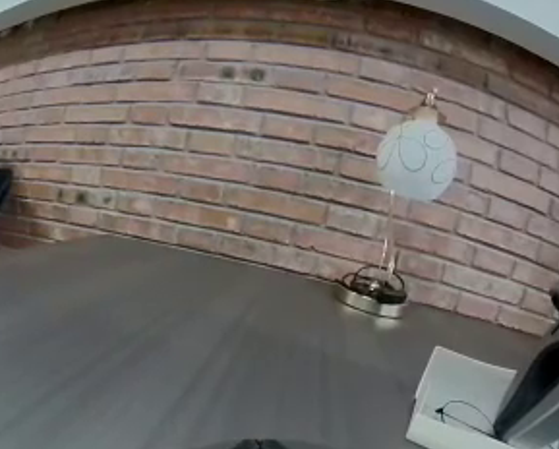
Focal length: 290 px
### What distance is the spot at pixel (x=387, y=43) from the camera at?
64.5 centimetres from the camera.

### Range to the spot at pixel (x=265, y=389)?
Somewhere near 21.4 centimetres.

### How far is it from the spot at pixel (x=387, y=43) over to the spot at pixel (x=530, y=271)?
Roughly 63.8 centimetres in a straight line.

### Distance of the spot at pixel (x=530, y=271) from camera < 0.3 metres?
Nope

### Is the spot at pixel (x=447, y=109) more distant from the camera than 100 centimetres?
Nope

